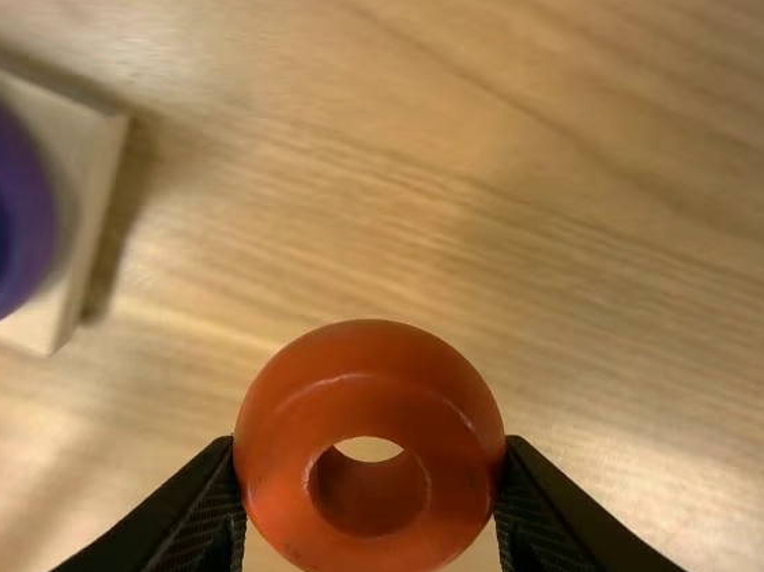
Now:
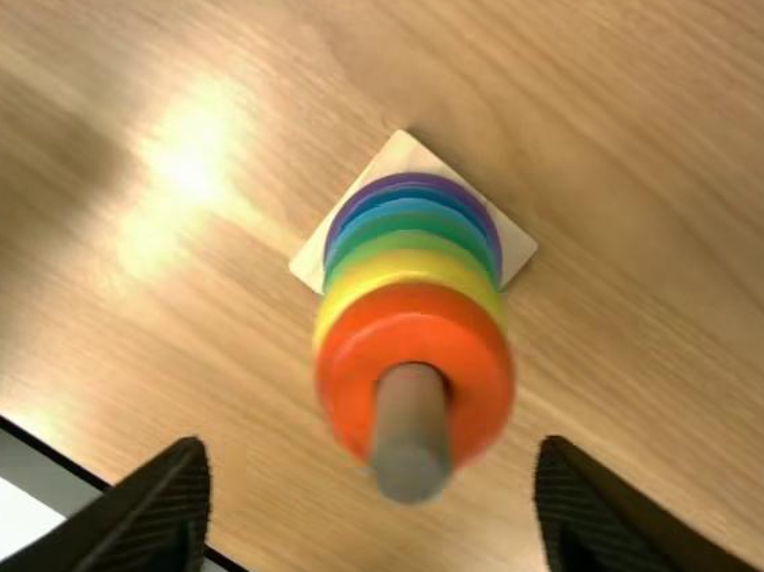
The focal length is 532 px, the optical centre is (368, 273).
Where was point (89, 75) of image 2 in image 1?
out of view
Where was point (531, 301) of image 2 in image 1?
[185, 206]
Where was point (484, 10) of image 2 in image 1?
out of view
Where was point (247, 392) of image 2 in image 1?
out of view
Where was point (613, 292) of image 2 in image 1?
[294, 155]
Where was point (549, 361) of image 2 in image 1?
[252, 284]
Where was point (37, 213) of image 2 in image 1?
out of view
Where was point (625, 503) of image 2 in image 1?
on the gripper
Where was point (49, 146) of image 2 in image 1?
out of view
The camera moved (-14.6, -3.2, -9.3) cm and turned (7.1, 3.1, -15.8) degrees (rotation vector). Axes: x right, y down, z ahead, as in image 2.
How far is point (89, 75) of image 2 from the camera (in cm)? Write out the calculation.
In image 1: out of view, so can't triangulate
Estimated depth ≈ 25.5 cm
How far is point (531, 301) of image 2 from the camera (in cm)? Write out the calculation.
In image 1: (185, 206)
Lens distortion: small
Corrected for the turn = (185, 206) rotated by (-7.1, -3.1, 15.8) degrees = (172, 219)
Disparity in x = 172 − 531 = -359 px
Pixels from centre = 172 − 368 = -196 px
Depth = (focal length × move right − pixels from centre × move ahead) / disparity = (532 × (-14.6) − (-196) × (-9.3)) / (-359) = (-7767.2 − 1822.8) / (-359) = -9590 / (-359) = 26.7 cm
